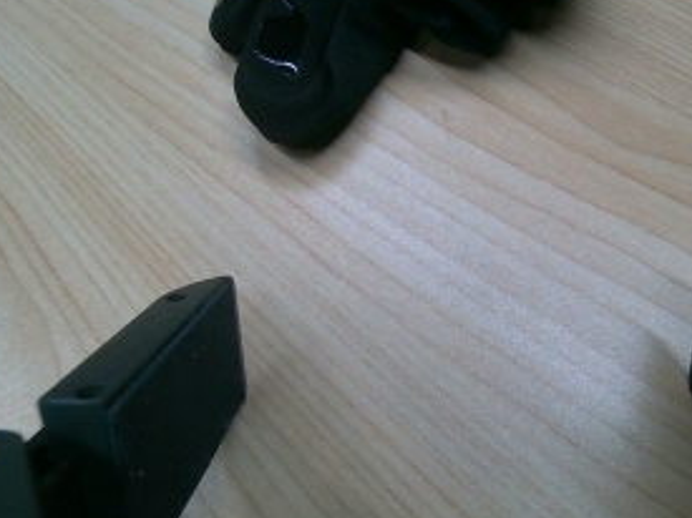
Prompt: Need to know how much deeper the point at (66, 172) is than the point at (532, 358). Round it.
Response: 3 centimeters

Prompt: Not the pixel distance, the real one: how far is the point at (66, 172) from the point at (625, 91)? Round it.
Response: 14 centimeters

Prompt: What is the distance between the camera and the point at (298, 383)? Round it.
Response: 10 centimeters

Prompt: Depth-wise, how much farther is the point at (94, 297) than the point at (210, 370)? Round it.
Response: 4 centimeters

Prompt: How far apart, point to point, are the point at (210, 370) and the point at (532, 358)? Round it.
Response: 6 centimeters

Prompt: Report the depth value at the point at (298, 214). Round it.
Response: 12 centimeters

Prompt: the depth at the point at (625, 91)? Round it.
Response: 13 centimeters

